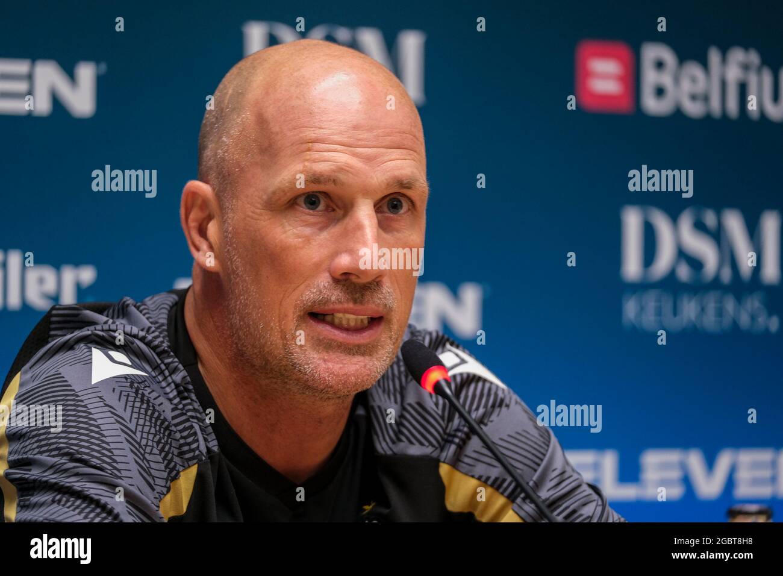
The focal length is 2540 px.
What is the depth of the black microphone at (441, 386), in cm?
153.7
